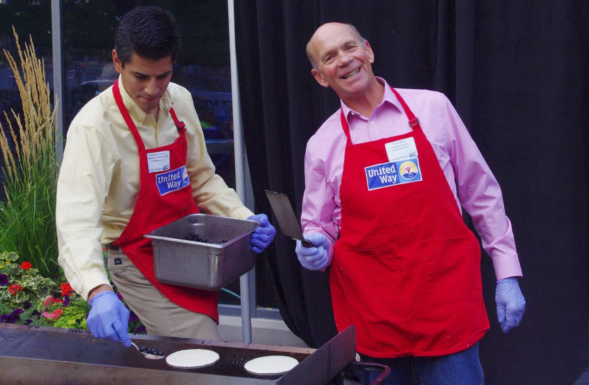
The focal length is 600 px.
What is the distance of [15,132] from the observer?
4.33 m

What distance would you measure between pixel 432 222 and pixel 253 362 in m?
0.73

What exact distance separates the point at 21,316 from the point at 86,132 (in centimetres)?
167

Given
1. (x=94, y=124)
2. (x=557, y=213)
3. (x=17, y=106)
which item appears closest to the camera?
(x=94, y=124)

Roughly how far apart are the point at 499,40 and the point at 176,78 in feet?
6.72

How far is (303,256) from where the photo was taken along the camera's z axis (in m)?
2.08

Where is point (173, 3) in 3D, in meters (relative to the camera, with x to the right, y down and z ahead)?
(-0.77, -1.20, 3.79)

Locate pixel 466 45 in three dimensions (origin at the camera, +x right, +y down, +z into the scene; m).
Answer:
(0.79, -0.68, 2.74)

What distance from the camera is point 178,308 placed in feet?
7.14

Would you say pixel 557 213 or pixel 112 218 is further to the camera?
pixel 557 213

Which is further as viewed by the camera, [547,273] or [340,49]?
[547,273]

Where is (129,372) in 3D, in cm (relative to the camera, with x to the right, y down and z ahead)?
(-47, 51, 170)

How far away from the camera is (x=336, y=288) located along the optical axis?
2.18m

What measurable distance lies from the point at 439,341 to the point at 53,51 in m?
3.36

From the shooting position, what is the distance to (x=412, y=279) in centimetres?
196

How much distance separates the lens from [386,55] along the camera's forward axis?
3012 millimetres

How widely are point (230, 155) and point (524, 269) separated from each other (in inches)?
76.5

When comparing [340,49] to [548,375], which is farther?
[548,375]

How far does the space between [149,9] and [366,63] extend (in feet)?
2.55

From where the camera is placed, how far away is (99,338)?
2.04 meters

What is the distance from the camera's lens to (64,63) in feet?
13.5

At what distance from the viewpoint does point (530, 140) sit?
287 centimetres

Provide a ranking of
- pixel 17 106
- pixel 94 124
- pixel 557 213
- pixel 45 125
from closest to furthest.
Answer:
pixel 94 124
pixel 557 213
pixel 45 125
pixel 17 106
